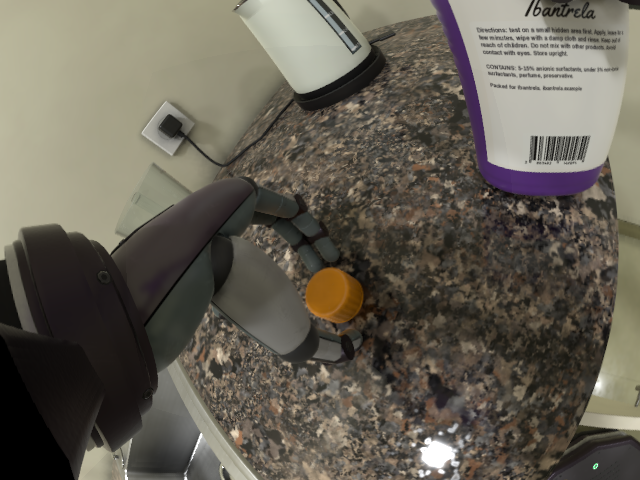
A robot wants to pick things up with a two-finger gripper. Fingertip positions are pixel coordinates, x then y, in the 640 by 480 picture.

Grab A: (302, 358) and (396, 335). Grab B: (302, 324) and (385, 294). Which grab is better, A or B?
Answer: B

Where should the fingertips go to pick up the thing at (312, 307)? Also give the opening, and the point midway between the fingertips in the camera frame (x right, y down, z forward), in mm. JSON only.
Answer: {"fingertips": [[321, 332], [355, 263]], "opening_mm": 61, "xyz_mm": [15, 45, 190]}

